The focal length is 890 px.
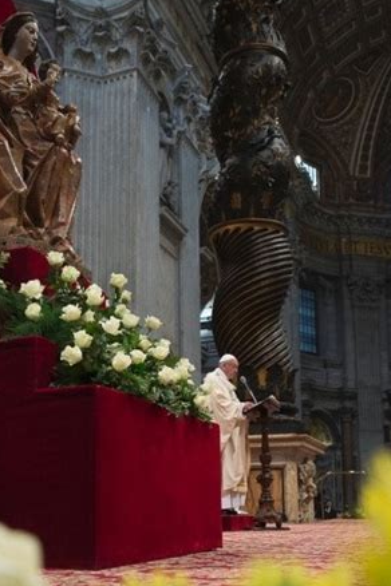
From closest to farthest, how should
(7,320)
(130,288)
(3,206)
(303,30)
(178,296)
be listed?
(7,320) < (3,206) < (130,288) < (178,296) < (303,30)

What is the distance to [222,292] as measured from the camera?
765cm

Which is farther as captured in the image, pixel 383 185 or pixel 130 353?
pixel 383 185

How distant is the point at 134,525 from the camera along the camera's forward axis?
339 centimetres

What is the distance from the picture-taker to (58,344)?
3.50 metres

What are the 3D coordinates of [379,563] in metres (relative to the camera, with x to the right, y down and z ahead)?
(0.08, 0.12, 0.38)

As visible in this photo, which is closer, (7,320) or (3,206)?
(7,320)

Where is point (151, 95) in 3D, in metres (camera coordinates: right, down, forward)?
(-0.60, -2.72, 12.52)

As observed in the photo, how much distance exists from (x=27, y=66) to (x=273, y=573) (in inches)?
189

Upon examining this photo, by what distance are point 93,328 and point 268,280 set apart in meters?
4.11

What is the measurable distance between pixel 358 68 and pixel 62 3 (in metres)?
15.7

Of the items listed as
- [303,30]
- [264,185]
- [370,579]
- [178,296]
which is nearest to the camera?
[370,579]

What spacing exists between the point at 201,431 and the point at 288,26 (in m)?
19.8

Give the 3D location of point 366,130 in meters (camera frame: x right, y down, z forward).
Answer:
(4.98, -4.73, 26.47)

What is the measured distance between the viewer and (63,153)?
4686mm

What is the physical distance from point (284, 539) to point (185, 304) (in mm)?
8243

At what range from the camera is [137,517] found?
3432 mm

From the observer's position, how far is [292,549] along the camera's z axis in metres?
4.37

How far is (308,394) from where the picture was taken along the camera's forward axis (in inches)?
936

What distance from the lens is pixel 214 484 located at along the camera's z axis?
4.48 metres

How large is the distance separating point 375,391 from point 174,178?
1292cm

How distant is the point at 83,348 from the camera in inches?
134
